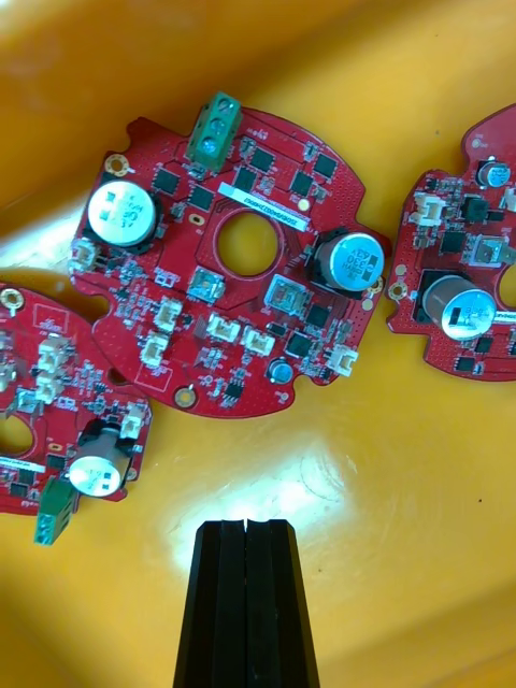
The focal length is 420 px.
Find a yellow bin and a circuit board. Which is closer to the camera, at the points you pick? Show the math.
Yellow bin: at (402, 505), depth ≈ 16.7 cm
Circuit board: at (174, 316), depth ≈ 12.2 cm
Depths: 12.2 < 16.7
Closer: circuit board
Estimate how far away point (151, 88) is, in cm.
10.7
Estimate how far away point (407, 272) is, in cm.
13.3
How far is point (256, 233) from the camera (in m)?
0.129
